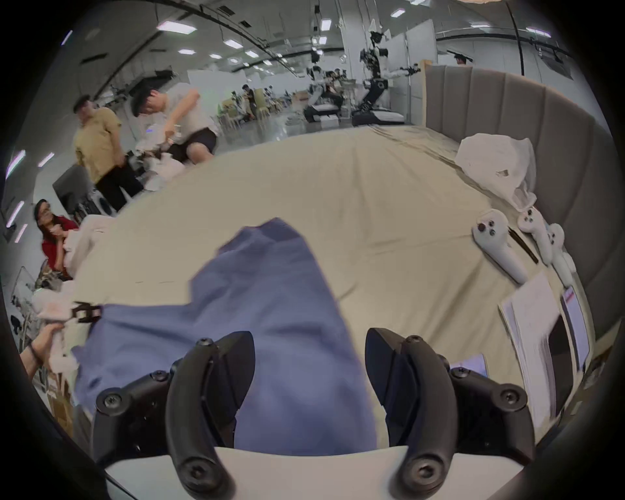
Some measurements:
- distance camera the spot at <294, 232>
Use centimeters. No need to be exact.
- 29 centimeters
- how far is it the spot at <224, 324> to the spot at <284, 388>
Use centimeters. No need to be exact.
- 11 centimeters
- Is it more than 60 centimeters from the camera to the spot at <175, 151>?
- Yes
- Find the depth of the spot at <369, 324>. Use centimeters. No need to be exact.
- 19 centimeters
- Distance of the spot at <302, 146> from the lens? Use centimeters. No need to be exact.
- 62 centimeters
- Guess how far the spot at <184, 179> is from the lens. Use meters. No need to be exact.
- 0.68 meters
